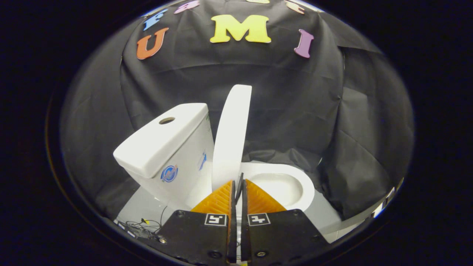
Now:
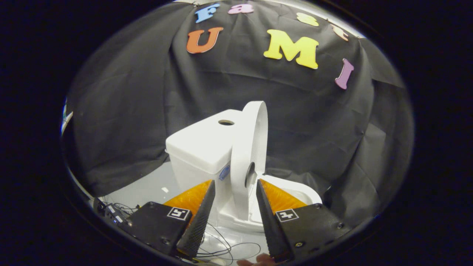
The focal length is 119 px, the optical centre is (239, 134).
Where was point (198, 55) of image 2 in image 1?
[149, 59]
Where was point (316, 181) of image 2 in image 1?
[304, 156]
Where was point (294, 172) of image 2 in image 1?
[278, 151]
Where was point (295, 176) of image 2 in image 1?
[280, 154]
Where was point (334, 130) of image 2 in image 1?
[307, 100]
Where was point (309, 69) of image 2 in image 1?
[262, 44]
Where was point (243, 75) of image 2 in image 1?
[194, 65]
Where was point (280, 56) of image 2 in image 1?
[228, 38]
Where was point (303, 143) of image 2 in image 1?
[277, 120]
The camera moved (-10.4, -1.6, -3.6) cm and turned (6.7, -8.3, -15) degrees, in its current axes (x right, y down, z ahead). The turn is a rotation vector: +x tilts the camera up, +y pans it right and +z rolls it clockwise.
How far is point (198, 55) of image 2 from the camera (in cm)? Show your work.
Same point in image 1: (149, 59)
Lens distortion: too large to triangulate
Depth ≈ 76.4 cm
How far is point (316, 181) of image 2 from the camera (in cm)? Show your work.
Same point in image 1: (304, 156)
Lens distortion: too large to triangulate
Depth ≈ 101.2 cm
